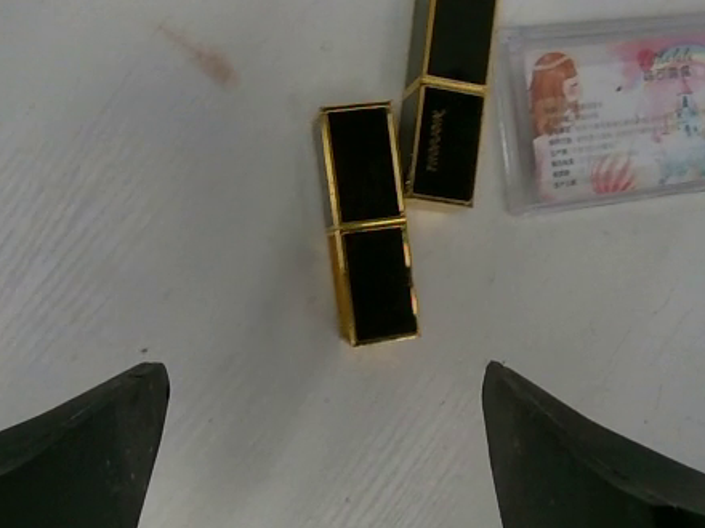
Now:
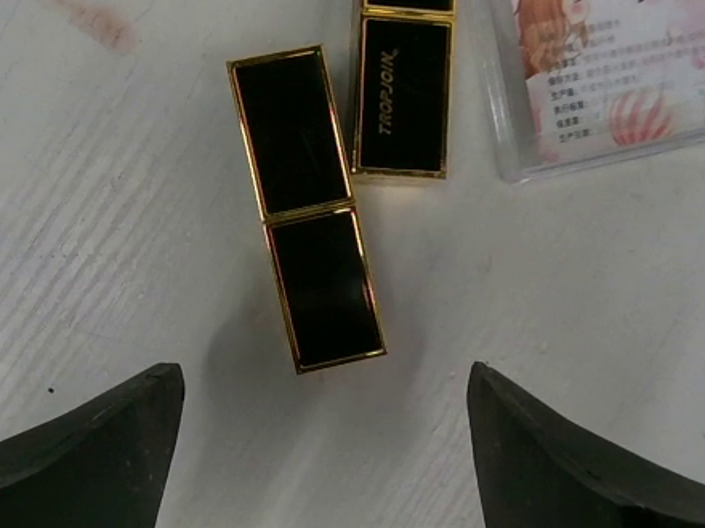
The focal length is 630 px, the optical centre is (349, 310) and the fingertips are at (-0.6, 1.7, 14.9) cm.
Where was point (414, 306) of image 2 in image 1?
[436, 303]
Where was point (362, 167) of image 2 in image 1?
[414, 193]
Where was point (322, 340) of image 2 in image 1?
[373, 322]
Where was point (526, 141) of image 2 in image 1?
[530, 185]
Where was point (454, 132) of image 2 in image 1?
[478, 173]
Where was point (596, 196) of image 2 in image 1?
[577, 231]
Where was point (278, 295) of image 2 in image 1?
[336, 286]
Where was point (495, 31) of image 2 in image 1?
[512, 101]
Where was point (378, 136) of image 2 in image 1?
[427, 172]
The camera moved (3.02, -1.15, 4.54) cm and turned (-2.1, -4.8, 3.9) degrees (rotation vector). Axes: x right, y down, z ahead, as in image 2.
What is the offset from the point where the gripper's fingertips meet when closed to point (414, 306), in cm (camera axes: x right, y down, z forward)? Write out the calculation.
Same point in image 1: (436, 303)
Lens distortion: small
With the camera's turn undone = (436, 303) rotated by (2.1, 4.8, -3.9) degrees = (489, 272)
Shift in x = 489 - 414 = 75 px
Pixels from centre = 489 - 349 = 140 px
Depth = (focal length * move right - pixels from centre * move ahead) / shift = (630 * 3.02 - 140 * 4.54) / 75 = (1902.6 - 635.6) / 75 = 1267 / 75 = 16.9 cm
Right of the camera = (x - centre x) * depth / focal length = (414 - 349) * 16.9 / 630 = 1.7 cm
Down from the camera = (y - centre y) * depth / focal length = (306 - 310) * 16.9 / 630 = -0.1 cm
From the fingertips = (right, down, depth) - fingertips = (1.7, -0.1, 16.9) - (-0.6, 1.7, 14.9) = (2.3, -1.8, 2.0) cm
Would the fingertips close on that exact spot? no
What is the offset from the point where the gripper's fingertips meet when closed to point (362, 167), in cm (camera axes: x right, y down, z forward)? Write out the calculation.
Same point in image 1: (414, 193)
Lens distortion: small
With the camera's turn undone = (414, 193) rotated by (2.1, 4.8, -3.9) degrees = (459, 161)
Shift in x = 459 - 362 = 97 px
Pixels from centre = 459 - 349 = 110 px
Depth = (focal length * move right - pixels from centre * move ahead) / shift = (630 * 3.02 - 110 * 4.54) / 97 = (1902.6 - 499.4) / 97 = 1403.2 / 97 = 14.5 cm
Right of the camera = (x - centre x) * depth / focal length = (362 - 349) * 14.5 / 630 = 0.3 cm
Down from the camera = (y - centre y) * depth / focal length = (167 - 310) * 14.5 / 630 = -3.3 cm
From the fingertips = (right, down, depth) - fingertips = (0.3, -3.3, 14.5) - (-0.6, 1.7, 14.9) = (0.9, -5.0, -0.4) cm
Would the fingertips close on that exact spot? no
